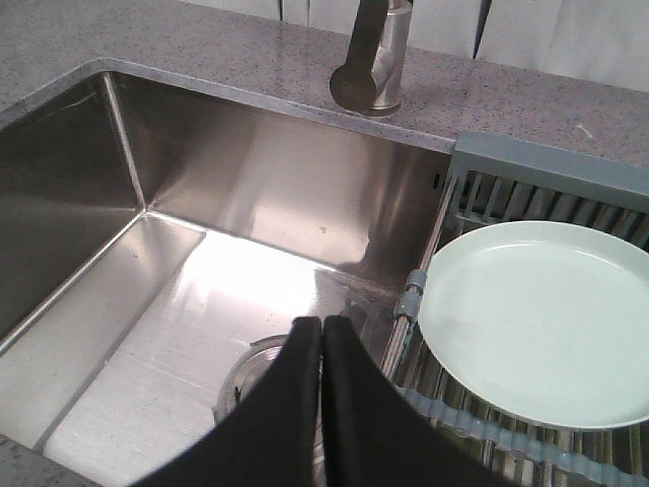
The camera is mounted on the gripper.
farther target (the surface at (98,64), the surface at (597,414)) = The surface at (98,64)
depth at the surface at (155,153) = 60.5 cm
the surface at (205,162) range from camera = 58.9 cm
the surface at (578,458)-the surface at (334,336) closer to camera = The surface at (334,336)
